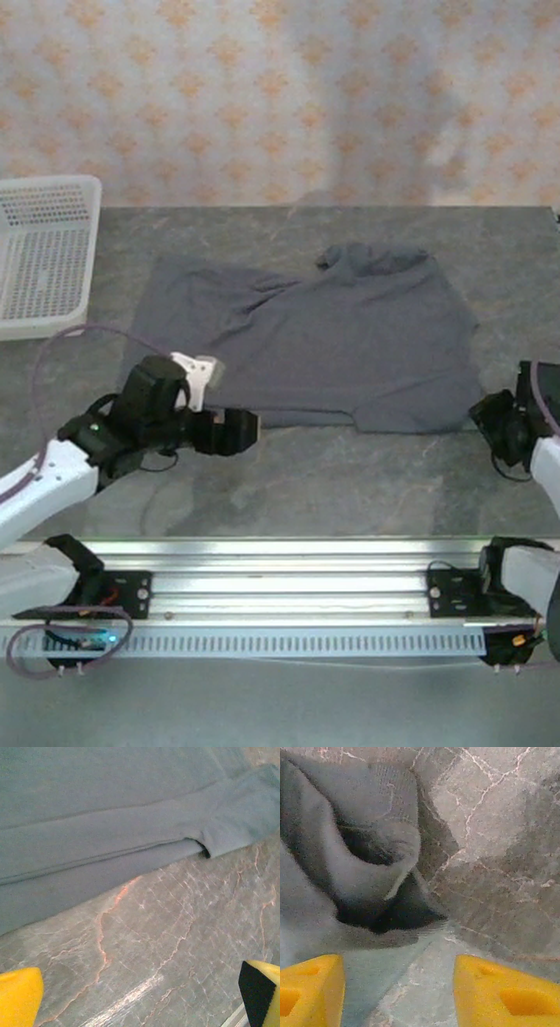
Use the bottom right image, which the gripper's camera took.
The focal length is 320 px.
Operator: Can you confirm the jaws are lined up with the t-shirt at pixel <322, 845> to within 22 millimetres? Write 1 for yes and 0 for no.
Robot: 0
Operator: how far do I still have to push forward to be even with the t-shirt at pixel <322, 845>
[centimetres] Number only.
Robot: 4.5
